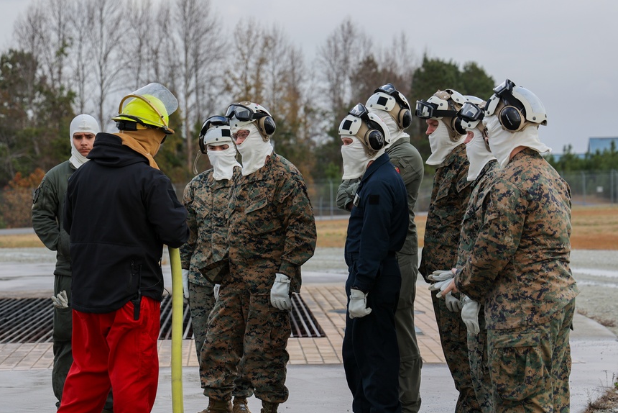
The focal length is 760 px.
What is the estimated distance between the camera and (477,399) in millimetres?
4659

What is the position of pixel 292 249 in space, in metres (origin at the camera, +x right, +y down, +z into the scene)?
(-0.11, 0.30, 5.34)

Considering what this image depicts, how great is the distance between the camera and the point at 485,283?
391 centimetres

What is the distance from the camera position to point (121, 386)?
4013mm

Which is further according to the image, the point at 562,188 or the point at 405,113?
the point at 405,113

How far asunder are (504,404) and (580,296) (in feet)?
28.2

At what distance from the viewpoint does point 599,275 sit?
1467 cm

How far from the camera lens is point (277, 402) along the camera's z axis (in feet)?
17.3

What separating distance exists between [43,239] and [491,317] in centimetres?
330

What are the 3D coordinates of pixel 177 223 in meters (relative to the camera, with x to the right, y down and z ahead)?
(-0.71, 0.09, 4.13)

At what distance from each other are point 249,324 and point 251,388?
23.8 inches

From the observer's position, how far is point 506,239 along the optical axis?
3.75 meters

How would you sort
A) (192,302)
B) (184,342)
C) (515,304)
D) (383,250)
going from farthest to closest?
(184,342) > (192,302) > (383,250) > (515,304)

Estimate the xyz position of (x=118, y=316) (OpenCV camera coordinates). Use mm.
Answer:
(-1009, 586, 4053)

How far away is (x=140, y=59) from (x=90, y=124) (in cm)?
4117

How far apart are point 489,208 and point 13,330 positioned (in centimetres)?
686

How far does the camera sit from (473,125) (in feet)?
15.5

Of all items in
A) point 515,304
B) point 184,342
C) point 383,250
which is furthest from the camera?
point 184,342

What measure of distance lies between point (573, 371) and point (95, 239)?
4641mm

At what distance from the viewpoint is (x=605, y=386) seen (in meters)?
6.30

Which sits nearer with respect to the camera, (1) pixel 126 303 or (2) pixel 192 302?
(1) pixel 126 303

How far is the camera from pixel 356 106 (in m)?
5.19

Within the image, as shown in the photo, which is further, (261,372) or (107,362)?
(261,372)
